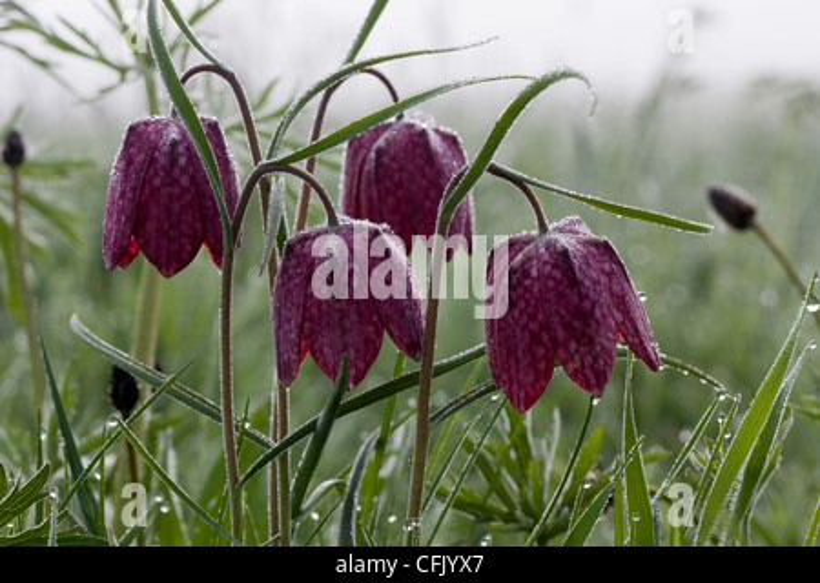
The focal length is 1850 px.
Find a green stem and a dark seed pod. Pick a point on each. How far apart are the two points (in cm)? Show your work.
Green stem: pixel (26, 292), depth ≈ 60.6 cm
Dark seed pod: pixel (123, 390), depth ≈ 50.6 cm
Offset in the image plane ≈ 5.4 cm
Depth offset = 60.6 - 50.6 = 10.0 cm
Straight-line distance = √(offset in the image plane² + depth offset²) = √(5.4² + 10.0²) = 11.4 cm
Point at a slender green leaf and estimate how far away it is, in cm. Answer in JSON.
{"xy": [381, 117], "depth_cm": 40.6}
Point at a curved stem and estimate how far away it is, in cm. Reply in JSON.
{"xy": [226, 327], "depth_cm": 42.0}
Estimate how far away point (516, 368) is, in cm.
42.3
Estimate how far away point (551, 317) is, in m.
0.421
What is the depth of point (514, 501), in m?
0.558
